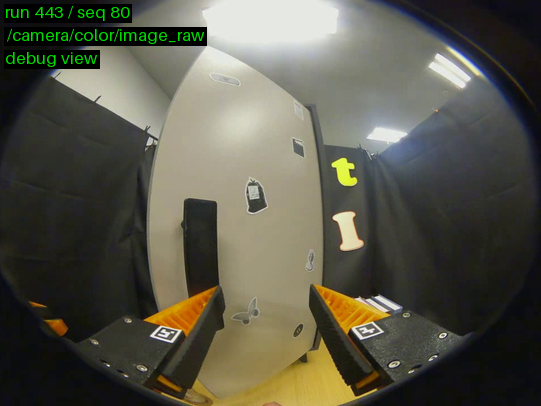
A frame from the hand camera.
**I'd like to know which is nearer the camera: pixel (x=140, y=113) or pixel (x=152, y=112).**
pixel (x=140, y=113)

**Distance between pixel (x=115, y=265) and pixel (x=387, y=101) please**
3.58m

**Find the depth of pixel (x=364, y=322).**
0.07m

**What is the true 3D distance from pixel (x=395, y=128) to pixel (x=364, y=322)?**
3.80m

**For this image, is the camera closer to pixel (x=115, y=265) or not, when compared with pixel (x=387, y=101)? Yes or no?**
yes

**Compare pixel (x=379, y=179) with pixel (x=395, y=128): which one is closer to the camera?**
pixel (x=379, y=179)

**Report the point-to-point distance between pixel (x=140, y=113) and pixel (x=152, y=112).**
0.26m

